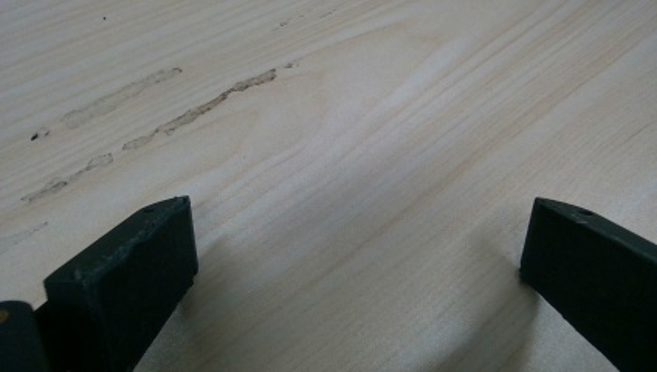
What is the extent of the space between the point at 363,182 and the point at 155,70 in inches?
3.77

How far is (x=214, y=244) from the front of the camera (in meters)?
0.104

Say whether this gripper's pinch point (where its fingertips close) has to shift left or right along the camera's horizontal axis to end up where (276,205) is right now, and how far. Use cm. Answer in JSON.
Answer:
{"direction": "left", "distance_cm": 2.7}

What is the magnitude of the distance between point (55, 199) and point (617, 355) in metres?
0.155

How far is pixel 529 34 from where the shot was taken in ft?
0.476

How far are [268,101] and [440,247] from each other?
8.1 centimetres

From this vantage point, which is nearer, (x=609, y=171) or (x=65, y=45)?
(x=609, y=171)

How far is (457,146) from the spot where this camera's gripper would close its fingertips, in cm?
4.3

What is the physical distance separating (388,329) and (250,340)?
38 mm

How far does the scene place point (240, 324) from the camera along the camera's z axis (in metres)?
0.094

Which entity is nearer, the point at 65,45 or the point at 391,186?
the point at 391,186

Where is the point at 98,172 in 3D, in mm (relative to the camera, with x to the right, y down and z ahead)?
(-79, -5, 115)

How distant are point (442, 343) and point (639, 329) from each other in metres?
0.044

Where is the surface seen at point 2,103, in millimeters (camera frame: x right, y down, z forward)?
(-124, -32, 127)

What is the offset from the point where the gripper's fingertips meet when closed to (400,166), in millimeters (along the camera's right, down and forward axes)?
(15, -14, 3)

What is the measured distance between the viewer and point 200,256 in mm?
103

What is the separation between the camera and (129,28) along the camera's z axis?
0.146m

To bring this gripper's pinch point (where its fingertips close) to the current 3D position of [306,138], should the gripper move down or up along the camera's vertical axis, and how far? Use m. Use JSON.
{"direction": "up", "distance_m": 0.025}

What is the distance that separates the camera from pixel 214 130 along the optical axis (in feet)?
0.402

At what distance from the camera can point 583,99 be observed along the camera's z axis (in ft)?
0.426

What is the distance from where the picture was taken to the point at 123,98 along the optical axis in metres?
0.129

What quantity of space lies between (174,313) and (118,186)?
4.8 cm

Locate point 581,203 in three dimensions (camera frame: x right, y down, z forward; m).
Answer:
(0.085, 0.006, 0.112)

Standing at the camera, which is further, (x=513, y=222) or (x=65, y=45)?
(x=65, y=45)

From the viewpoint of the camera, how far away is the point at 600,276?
66 mm
